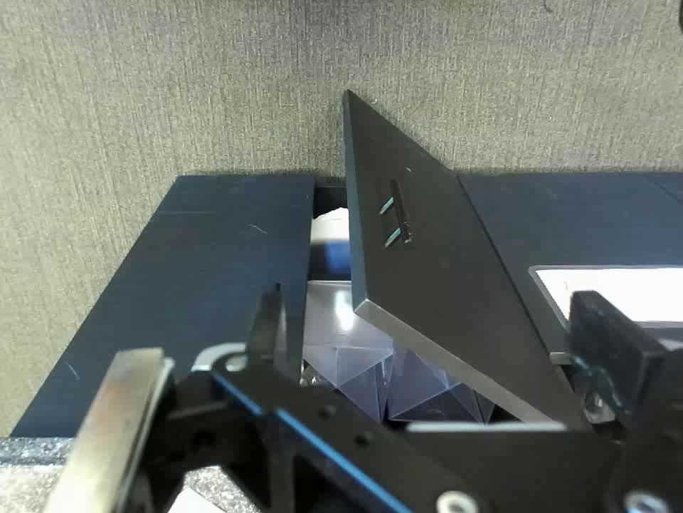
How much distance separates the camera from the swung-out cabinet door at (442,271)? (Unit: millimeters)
About 588 millimeters.
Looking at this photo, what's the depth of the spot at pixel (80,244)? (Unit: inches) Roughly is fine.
About 51 inches.
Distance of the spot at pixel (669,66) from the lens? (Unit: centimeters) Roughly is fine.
104 centimeters, roughly.
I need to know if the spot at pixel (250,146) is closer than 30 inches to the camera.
no
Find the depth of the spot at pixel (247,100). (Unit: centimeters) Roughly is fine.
It's about 110 centimeters away.
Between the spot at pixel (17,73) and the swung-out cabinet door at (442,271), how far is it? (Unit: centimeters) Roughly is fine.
103 centimeters or so.
